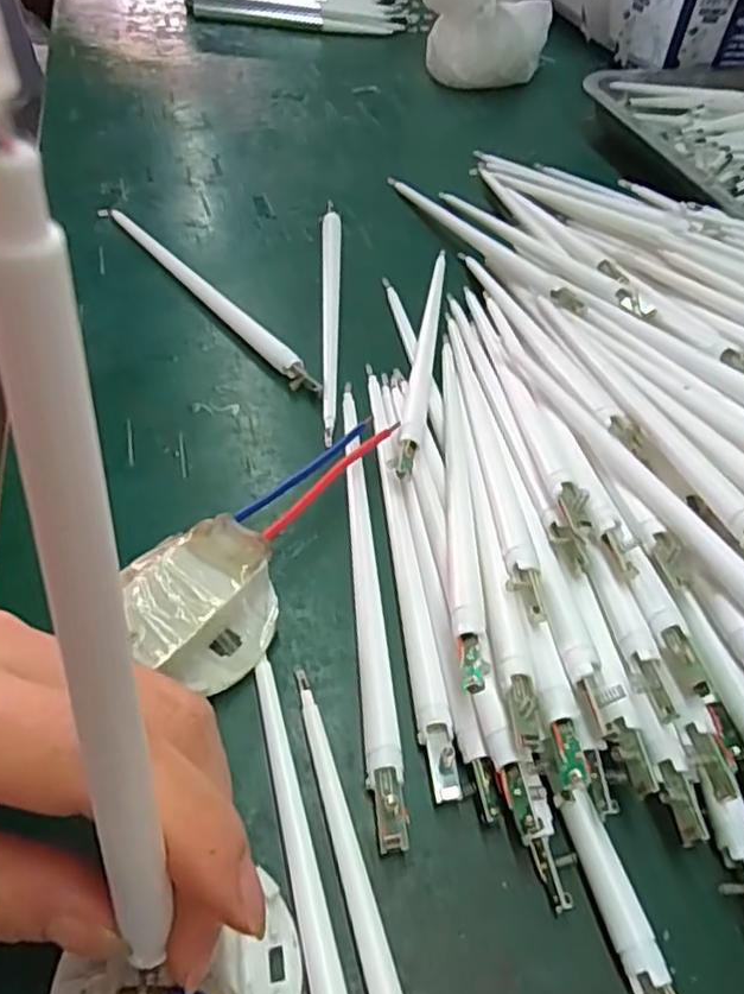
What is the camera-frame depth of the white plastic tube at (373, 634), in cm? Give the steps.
Edge pixels: (353, 462), (394, 851)
Real size across the view ≈ 15.1 cm
Apparent size = √((394 - 353)² + (851 - 462)²) = 391 px
Focal length ≈ 730 px
Depth = focal length × real size / apparent size = 730 × 15.1 / 391 = 28.2 cm
